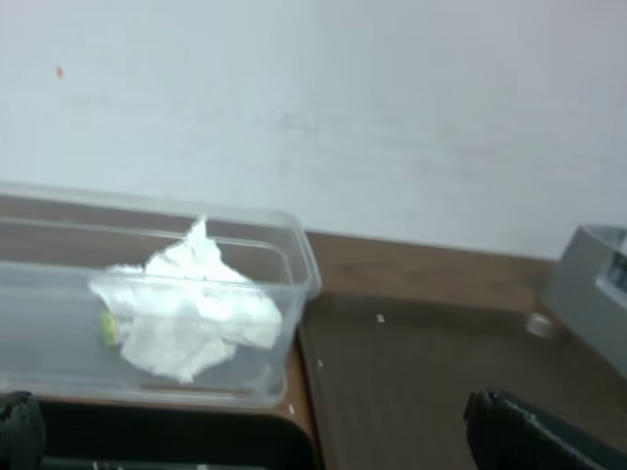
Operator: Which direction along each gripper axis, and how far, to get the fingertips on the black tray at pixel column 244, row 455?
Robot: left by 0.2 inches, down by 6.7 inches, forward by 5.1 inches
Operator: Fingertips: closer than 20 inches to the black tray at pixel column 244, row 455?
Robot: yep
